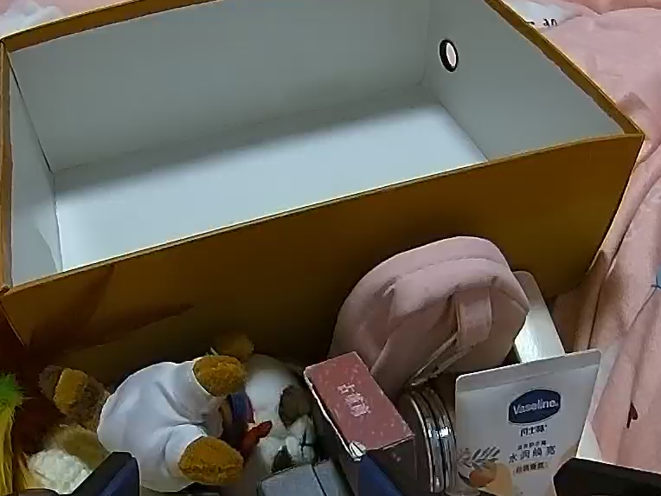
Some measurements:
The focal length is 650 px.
Input: Does moving the pink pouch leftward, as the camera sees it, eat into the gap between it and the plush toy?
a. no
b. yes
Output: b
Input: Explaining to a person looking back at the camera: is the plush toy on their right or left relative to the Vaseline tube?
a. left
b. right
Output: b
Input: If the image is revealed gradually from the bottom up, which of the Vaseline tube or the pink pouch appears first?
a. the pink pouch
b. the Vaseline tube
Output: b
Input: If the photo were read like a map with north at the top, which of the pink pouch or the plush toy would be further north?
a. the plush toy
b. the pink pouch
Output: b
